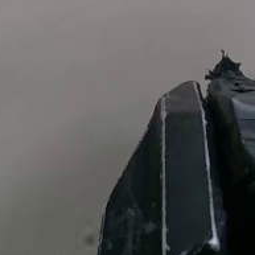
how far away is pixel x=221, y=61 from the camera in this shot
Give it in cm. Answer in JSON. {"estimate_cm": 11.6}
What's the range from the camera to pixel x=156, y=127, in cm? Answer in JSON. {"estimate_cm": 7.5}
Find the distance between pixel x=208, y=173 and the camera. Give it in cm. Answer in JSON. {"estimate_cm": 6.7}
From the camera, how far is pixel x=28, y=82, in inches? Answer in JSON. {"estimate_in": 4.5}
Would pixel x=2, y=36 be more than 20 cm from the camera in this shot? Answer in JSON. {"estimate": false}
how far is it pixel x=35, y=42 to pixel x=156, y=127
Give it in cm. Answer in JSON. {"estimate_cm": 5.5}
